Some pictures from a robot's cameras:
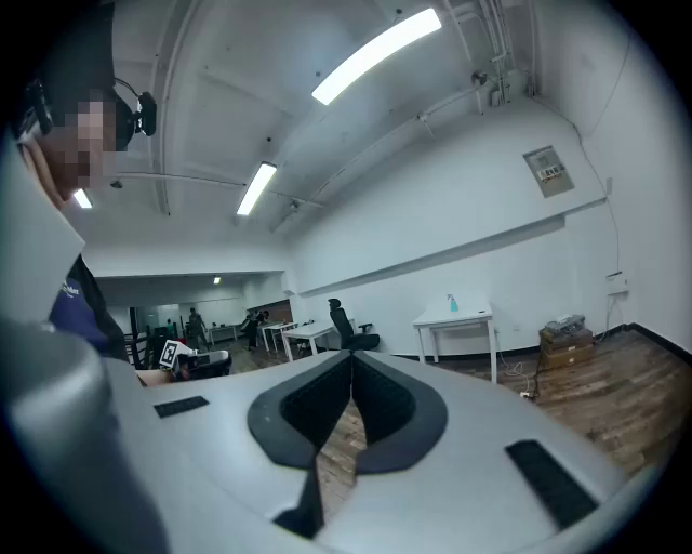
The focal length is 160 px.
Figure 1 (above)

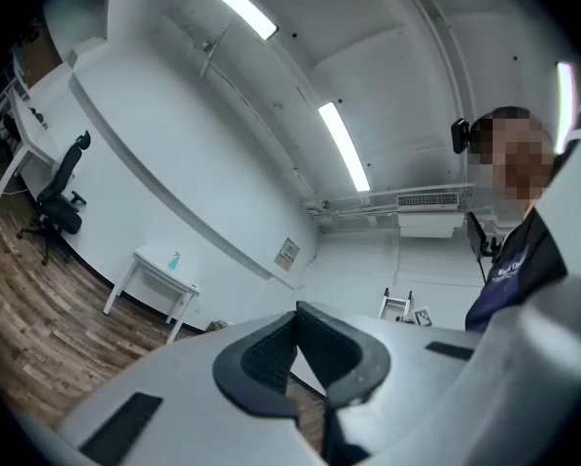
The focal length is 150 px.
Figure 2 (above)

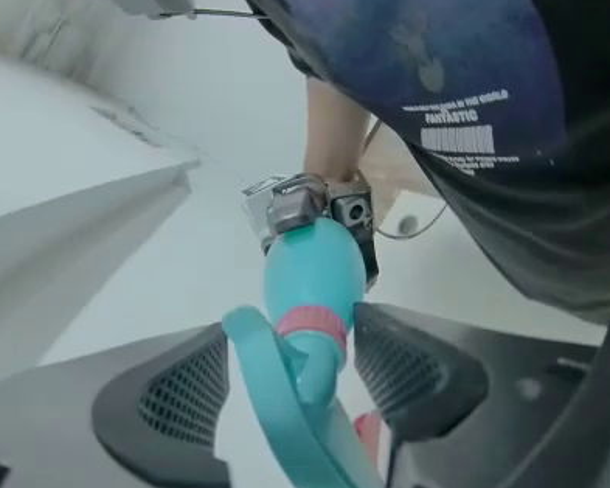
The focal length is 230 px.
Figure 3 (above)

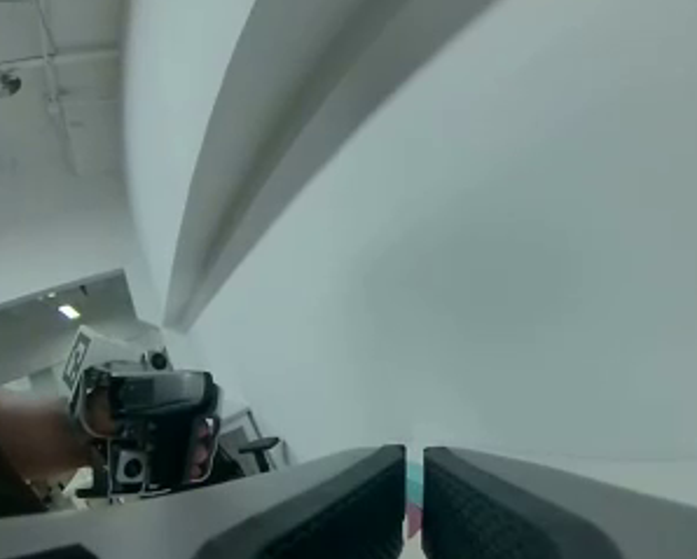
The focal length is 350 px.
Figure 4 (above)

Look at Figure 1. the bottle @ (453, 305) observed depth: 1.61 meters
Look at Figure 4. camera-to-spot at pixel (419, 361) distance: 0.57 meters
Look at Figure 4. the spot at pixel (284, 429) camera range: 1.38 meters
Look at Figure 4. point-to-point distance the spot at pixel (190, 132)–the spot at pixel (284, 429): 1.13 meters
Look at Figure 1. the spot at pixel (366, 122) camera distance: 1.71 meters
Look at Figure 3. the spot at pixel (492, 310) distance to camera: 0.34 meters
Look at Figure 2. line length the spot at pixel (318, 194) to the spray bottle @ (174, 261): 2.59 meters
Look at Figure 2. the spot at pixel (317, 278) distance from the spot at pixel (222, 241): 1.92 meters
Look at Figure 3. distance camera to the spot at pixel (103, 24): 1.14 meters
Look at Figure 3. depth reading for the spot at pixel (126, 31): 1.29 meters
